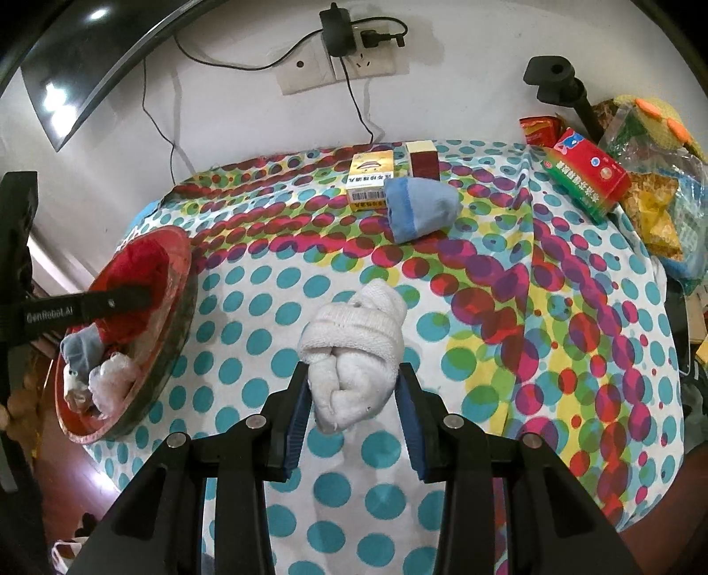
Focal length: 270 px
**Question:** Work out how far the rolled white sock located at (354,345) is from the blue sock located at (418,208). (Unit: mm) Just the number.
**Answer:** 161

**Question:** how far away is the small dark red box located at (423,162) from the yellow box located at (370,179)
(Unit: mm) Just the number.
**Answer:** 60

**Question:** How far is the rolled white sock located at (354,345) from me, looking through this camera in mm? Just the number.
**Answer:** 106

**Question:** Is the dotted tablecloth located at (487,336) at a shallower depth than the blue sock located at (418,208)?
**Answer:** yes

**Question:** Please tell me the depth of the tray located at (177,310) as seen from the camera. (Unit: mm) Just the number.
**Answer:** 212

